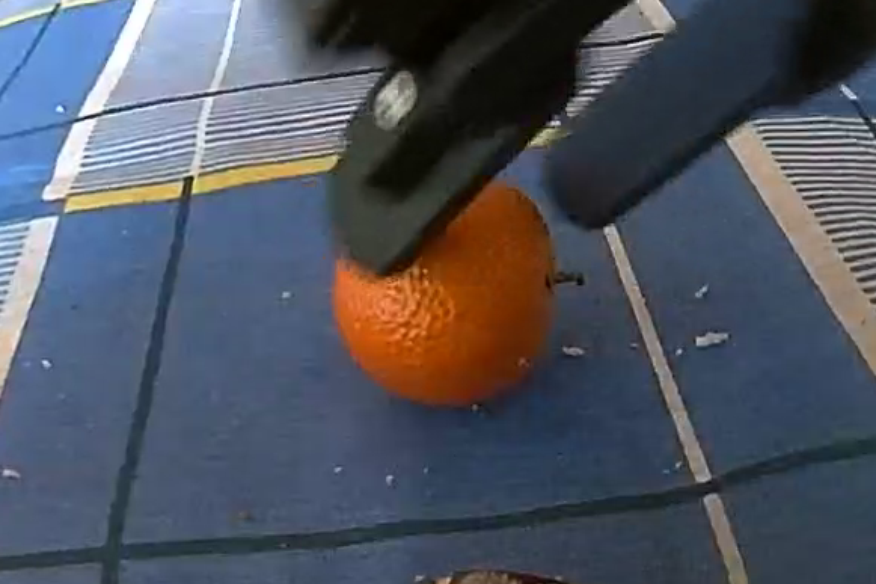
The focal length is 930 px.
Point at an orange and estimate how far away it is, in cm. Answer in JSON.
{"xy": [456, 326], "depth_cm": 13.9}
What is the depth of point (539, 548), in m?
0.137
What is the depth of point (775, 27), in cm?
11.8
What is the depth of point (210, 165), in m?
0.218
